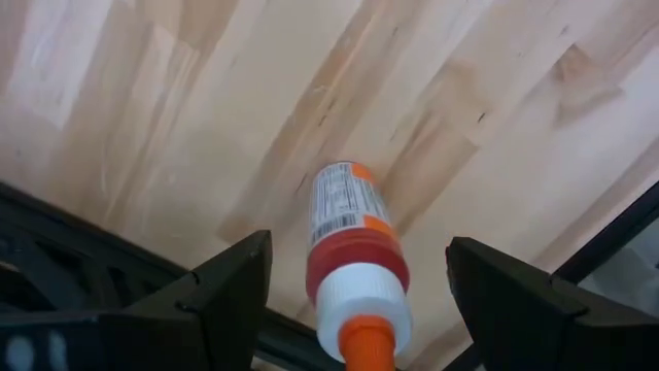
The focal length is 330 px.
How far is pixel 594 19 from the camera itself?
0.489 feet

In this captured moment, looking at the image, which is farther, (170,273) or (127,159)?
(170,273)

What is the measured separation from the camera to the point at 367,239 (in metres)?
0.11

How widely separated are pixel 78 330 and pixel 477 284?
0.09 meters

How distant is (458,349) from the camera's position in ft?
0.77

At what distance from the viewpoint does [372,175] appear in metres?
0.17

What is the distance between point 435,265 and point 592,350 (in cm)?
15.1

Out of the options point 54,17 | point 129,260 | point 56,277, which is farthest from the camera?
point 129,260

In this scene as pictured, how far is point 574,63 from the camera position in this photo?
157 millimetres

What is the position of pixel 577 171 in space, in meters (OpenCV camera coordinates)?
(0.134, -0.009, 0.180)

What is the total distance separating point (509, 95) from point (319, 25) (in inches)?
3.82

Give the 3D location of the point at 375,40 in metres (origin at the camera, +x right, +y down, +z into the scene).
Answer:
(0.019, -0.067, 0.150)

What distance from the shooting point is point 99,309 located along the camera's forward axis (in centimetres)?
15.5

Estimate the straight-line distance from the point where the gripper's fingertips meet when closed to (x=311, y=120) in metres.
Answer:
0.08

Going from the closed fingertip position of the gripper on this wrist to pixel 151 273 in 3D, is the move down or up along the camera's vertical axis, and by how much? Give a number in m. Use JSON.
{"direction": "down", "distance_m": 0.028}

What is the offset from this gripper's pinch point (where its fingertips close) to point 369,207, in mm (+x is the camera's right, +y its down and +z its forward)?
(4, -12, 17)

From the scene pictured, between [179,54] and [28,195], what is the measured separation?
0.12 meters

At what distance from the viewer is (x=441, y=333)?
22.8 centimetres

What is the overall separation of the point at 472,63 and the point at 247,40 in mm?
104

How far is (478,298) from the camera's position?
0.09 meters

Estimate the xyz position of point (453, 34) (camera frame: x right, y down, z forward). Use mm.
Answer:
(55, -70, 150)

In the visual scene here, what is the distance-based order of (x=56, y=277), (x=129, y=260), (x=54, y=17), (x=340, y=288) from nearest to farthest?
(x=340, y=288)
(x=54, y=17)
(x=56, y=277)
(x=129, y=260)

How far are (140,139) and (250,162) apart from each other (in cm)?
5.5

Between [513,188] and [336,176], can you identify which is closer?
[336,176]

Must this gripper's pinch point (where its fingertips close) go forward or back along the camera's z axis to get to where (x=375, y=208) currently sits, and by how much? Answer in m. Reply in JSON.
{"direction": "forward", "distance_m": 0.018}

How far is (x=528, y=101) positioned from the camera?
0.537 ft

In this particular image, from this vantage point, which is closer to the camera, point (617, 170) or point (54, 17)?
point (54, 17)
